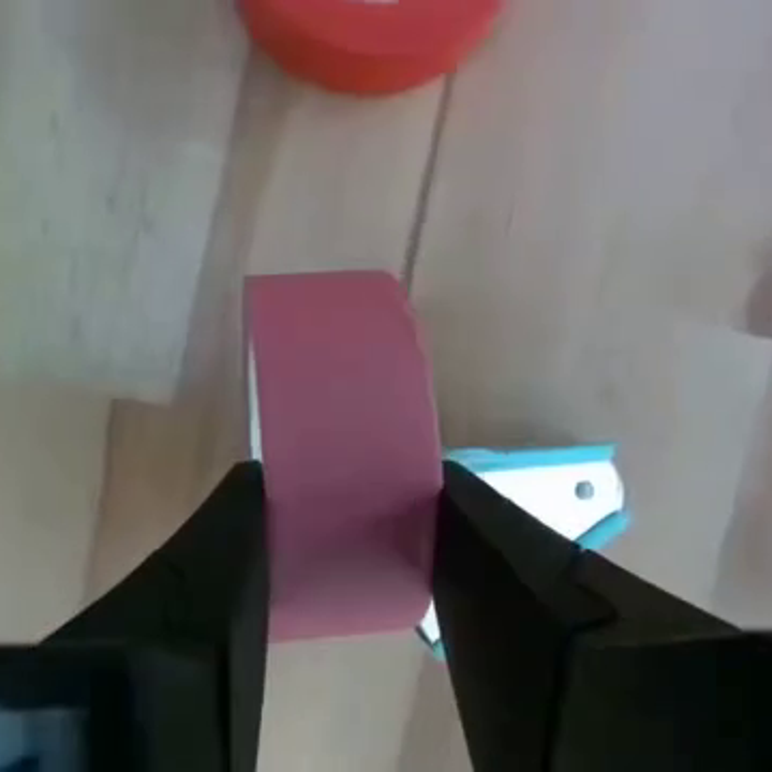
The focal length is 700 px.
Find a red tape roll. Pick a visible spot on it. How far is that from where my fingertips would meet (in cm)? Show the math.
Where the fingertips would meet: pixel (359, 503), depth ~ 10.9 cm
Red tape roll: pixel (342, 389), depth ~ 9.8 cm
Forward = object depth - fingertip depth = 9.8 - 10.9 = -1.1 cm
Right of the fingertips ~ -0.4 cm
Down from the fingertips ~ -1.8 cm
Distance = sqrt(forward**2 + right**2 + down**2) = sqrt((-1.1)**2 + (-0.4)**2 + (-1.8)**2) = 2.1 cm
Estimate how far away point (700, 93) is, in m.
0.166
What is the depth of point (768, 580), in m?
0.186
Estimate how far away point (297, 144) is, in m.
0.168
